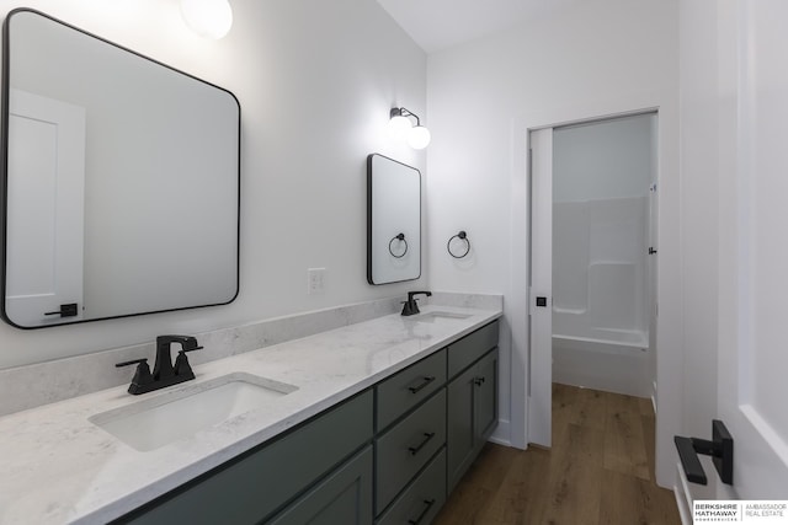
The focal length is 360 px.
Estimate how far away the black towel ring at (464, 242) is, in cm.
244.9
